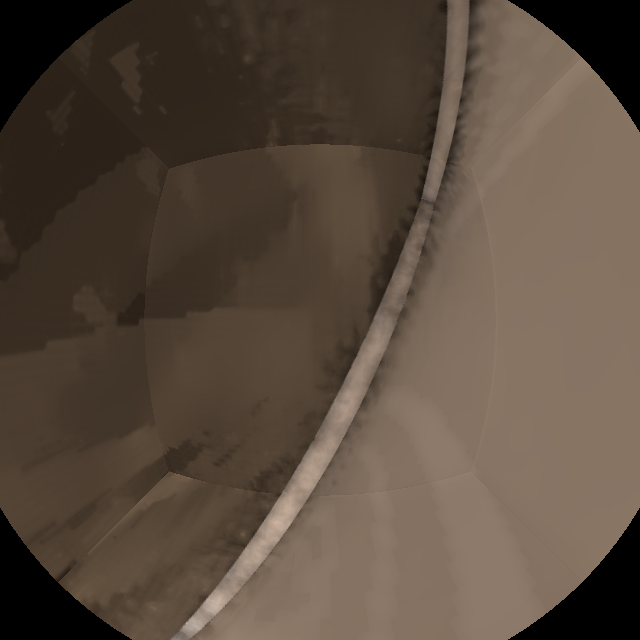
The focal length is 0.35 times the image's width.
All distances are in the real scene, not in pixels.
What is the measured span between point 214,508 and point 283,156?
226 millimetres

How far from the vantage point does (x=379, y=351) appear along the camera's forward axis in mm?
724

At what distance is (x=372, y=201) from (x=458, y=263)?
0.101m

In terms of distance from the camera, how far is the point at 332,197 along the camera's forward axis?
0.108 m

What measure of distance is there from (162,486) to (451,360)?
5.29 inches

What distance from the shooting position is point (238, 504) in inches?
6.90

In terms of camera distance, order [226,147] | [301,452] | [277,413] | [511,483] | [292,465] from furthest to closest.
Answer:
[301,452] → [292,465] → [277,413] → [226,147] → [511,483]

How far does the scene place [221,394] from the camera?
87mm

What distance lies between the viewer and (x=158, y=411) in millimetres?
54

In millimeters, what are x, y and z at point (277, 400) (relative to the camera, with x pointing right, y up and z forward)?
(-32, -61, 160)

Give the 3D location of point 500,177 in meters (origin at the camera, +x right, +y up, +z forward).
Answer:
(0.084, 0.067, 0.065)

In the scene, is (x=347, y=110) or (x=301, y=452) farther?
(x=301, y=452)

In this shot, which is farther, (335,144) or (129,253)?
(335,144)

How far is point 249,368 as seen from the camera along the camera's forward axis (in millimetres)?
103

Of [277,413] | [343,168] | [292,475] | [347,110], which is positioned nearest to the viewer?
[347,110]

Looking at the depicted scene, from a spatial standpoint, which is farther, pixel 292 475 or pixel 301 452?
pixel 292 475

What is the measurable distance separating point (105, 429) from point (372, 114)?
0.200 metres

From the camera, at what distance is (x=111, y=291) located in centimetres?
3.2

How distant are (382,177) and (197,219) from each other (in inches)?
7.69

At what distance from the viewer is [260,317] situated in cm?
9.5

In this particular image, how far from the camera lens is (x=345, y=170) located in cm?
10.6

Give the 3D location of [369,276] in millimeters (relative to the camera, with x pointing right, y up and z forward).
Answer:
(73, 64, 321)

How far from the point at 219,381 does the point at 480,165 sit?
0.212 m
